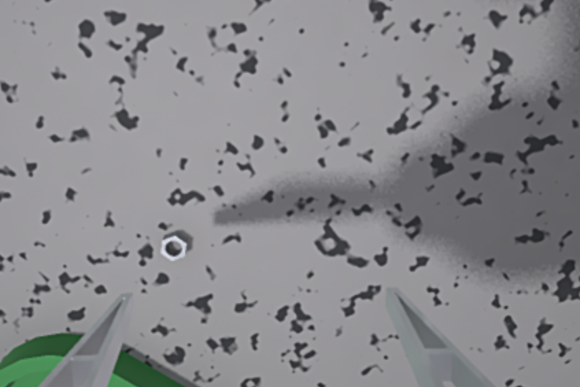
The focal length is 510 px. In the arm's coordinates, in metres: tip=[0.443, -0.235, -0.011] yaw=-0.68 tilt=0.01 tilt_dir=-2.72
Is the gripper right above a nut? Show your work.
Nut: at (170, 251)
Where the gripper would land: (257, 223)
Offset right in the picture ~ -0.036 m
Offset up in the picture ~ -0.011 m
Picture right, in the arm's axes = (cos(yaw), sin(yaw)) = (cos(-0.68), sin(-0.68)) = (0.778, -0.629)
Picture up, in the arm's axes = (-sin(yaw), cos(yaw)) = (0.629, 0.778)
Move = offset right * picture right + offset up * picture up = -0.036 * (0.778, -0.629) + (-0.011) * (0.629, 0.778) = (-0.035, 0.014) m
Goal = tip + move = (0.443, -0.235) + (-0.035, 0.014) = (0.408, -0.221) m
Distance to move = sqrt((-0.035)**2 + 0.014**2) = 0.038 m
Lined up (within 0.02 m)? 0.038 >= 0.02, so no
